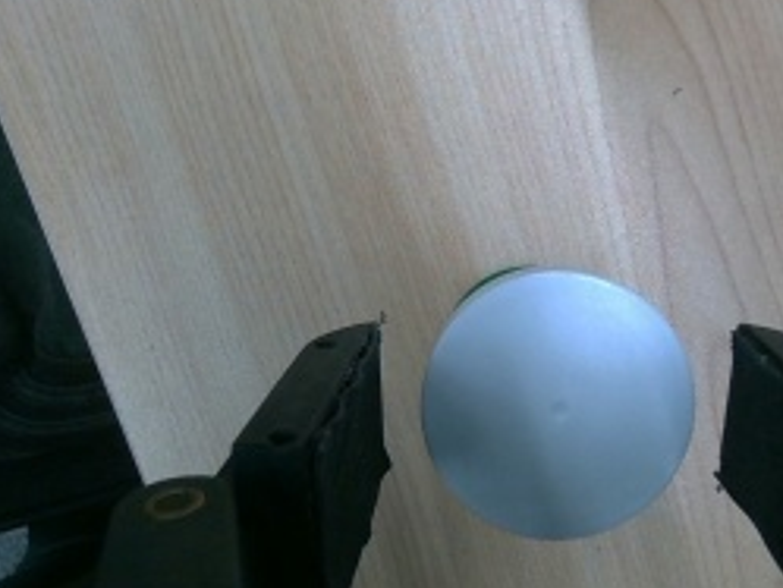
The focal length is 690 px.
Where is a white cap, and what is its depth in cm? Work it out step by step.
Pixel: (558, 397)
Endpoints: (422, 404), (693, 404)
Apparent span = 693 − 422 = 271 px
True span ≈ 3.9 cm
Depth = focal length × true span ÷ apparent span = 690 × 3.9 ÷ 271 = 9.9 cm
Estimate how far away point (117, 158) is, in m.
0.14
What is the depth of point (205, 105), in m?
0.14
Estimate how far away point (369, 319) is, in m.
0.15
